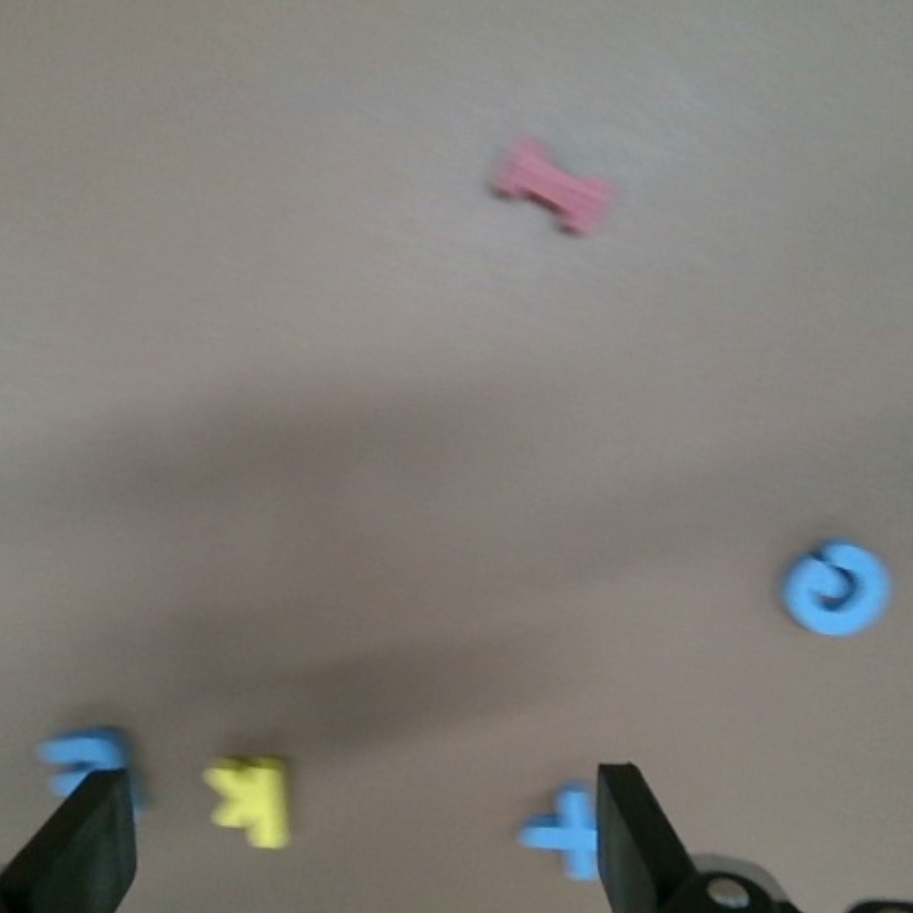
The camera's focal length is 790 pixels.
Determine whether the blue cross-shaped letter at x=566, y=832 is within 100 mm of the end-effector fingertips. no
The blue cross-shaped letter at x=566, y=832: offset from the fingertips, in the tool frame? 66 mm to the right; 79 mm down; 114 mm forward
